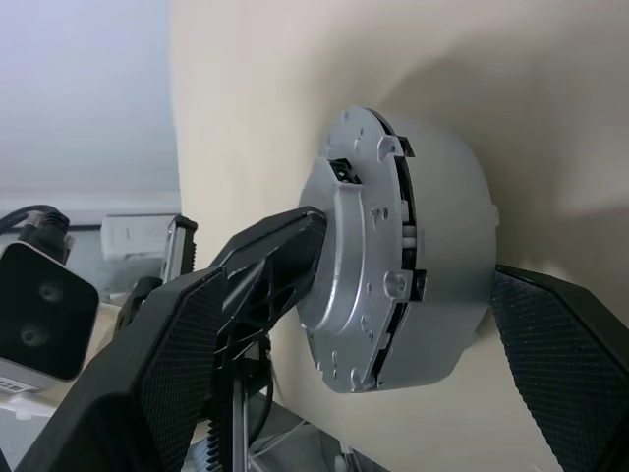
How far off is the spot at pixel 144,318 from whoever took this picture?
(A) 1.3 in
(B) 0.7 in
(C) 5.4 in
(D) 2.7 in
(D) 2.7 in
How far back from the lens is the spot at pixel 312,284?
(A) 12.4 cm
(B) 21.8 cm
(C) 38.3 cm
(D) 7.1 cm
(A) 12.4 cm
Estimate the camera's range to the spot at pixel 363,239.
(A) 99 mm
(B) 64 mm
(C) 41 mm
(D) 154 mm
(A) 99 mm
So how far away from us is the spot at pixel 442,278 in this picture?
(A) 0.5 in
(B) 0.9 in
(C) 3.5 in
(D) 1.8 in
(C) 3.5 in
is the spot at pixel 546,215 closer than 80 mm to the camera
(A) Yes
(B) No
(B) No
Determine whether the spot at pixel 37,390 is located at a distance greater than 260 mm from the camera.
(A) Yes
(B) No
(B) No
